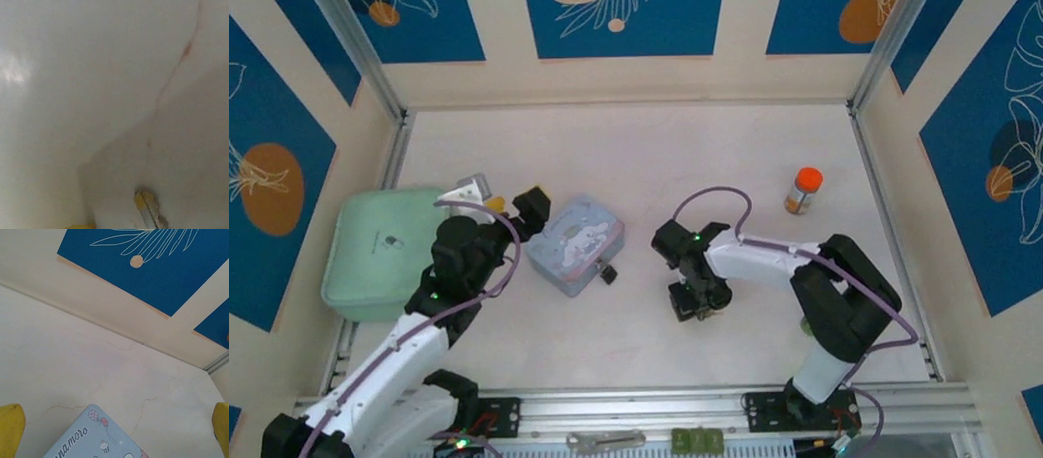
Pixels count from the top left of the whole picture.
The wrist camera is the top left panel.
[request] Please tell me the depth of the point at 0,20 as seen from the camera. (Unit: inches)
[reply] ~3 inches.
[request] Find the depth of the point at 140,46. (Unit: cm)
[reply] ~7 centimeters.
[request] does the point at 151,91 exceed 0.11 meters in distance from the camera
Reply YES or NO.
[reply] NO.
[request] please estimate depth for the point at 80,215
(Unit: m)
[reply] ~0.09 meters.
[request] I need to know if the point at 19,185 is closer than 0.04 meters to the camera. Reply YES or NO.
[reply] NO.
